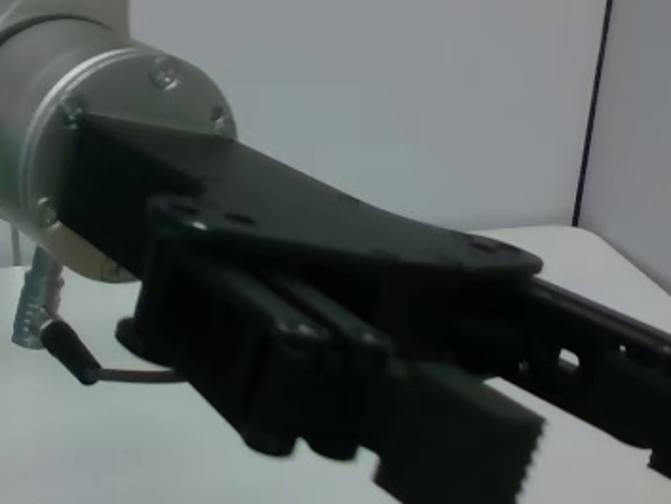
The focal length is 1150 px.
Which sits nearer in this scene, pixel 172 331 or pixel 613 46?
pixel 172 331

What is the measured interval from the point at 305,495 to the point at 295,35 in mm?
323

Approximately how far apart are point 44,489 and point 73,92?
12.51 inches

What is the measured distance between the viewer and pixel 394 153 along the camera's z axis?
79.7 cm

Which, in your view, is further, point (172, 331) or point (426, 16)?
point (426, 16)

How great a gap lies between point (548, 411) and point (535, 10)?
0.955 feet

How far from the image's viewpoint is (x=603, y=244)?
82.5 cm

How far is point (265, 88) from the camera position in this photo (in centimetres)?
75.1

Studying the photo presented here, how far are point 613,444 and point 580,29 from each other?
31.6 cm

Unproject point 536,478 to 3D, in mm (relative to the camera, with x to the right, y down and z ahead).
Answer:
(97, 110, 565)

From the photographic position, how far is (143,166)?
0.798 feet

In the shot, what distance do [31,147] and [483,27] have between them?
55.3 cm

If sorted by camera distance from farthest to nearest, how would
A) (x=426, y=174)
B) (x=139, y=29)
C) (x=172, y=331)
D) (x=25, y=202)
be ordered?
(x=426, y=174) > (x=139, y=29) > (x=25, y=202) > (x=172, y=331)

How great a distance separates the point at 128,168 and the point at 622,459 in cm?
40.3

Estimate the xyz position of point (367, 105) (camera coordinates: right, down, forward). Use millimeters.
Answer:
(21, -98, 776)

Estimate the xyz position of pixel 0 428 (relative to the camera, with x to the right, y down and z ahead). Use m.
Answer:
(-0.171, 0.090, 0.577)

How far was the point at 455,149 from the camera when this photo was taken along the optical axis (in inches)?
31.85

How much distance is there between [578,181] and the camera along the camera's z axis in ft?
2.78

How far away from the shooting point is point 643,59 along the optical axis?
761 mm

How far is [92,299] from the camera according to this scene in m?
0.71

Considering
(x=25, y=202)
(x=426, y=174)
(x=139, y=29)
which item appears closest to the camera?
(x=25, y=202)

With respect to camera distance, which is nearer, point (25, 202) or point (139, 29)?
point (25, 202)

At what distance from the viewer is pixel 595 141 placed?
32.64 inches
